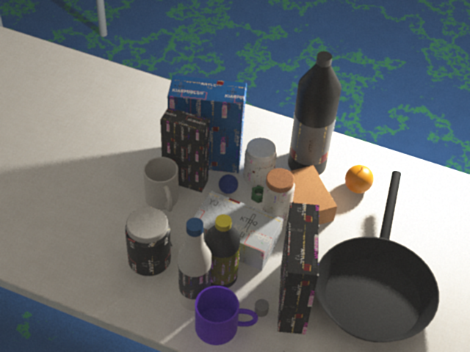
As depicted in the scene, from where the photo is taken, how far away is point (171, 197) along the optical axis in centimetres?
160.0

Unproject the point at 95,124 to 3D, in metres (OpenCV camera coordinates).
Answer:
(-0.324, -0.120, 1.827)

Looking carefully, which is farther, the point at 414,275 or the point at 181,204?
the point at 181,204

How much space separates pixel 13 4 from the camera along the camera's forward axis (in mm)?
3145

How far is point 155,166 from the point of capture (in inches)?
65.34

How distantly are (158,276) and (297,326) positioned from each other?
0.292m

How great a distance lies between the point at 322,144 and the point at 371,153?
0.598 feet

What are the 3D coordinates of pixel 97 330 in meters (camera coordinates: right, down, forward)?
(-0.382, 0.429, 2.184)

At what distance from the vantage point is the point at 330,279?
156.2cm

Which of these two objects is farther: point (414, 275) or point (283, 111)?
point (283, 111)

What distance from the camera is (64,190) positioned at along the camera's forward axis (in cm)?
169.1

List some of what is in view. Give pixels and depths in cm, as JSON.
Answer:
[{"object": "mug", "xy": [217, 311], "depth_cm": 150.2}, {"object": "pan", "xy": [377, 284], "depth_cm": 155.8}]

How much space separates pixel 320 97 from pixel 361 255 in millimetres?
330

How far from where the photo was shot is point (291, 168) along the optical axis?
1.752 metres

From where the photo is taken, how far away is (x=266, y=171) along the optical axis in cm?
167.6

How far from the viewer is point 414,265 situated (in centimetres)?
156.3

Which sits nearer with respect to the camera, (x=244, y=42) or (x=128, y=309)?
(x=128, y=309)

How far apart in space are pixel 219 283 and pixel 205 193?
0.246 m
